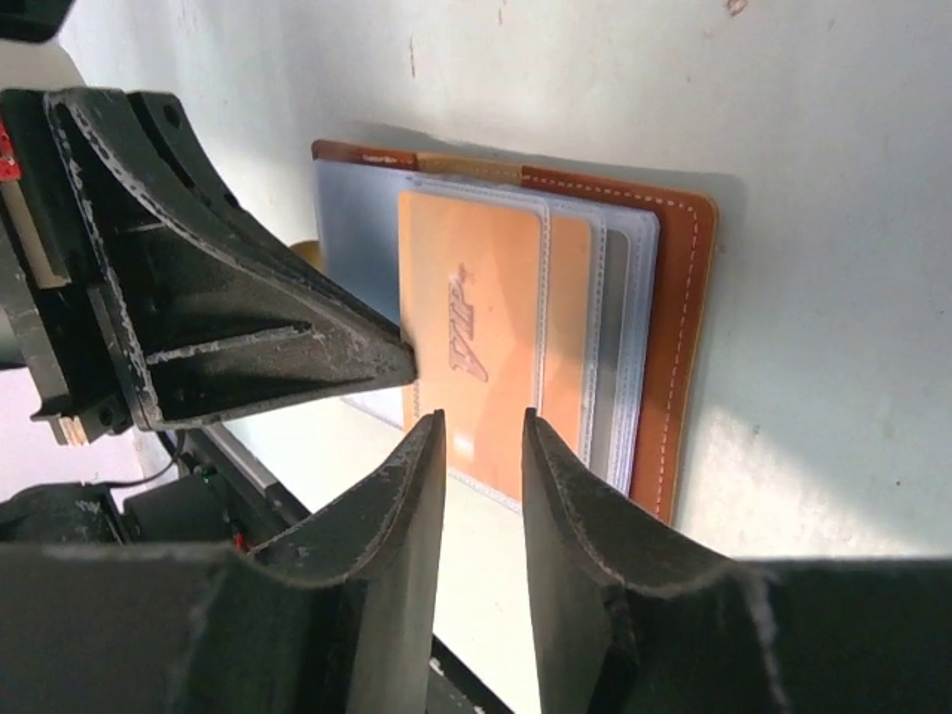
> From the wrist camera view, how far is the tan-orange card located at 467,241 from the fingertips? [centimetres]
6 cm.
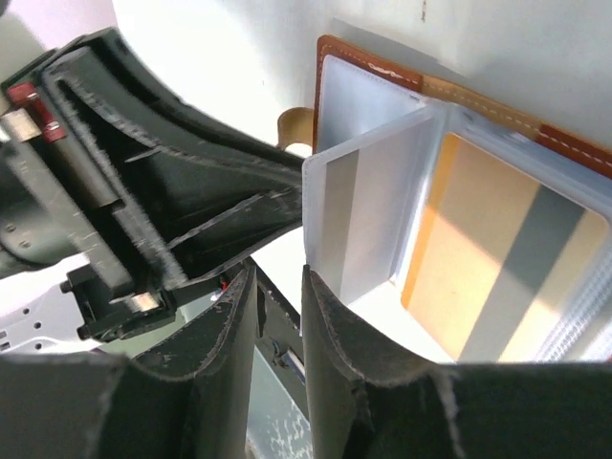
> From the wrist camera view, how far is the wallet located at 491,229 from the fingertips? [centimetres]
7 cm.
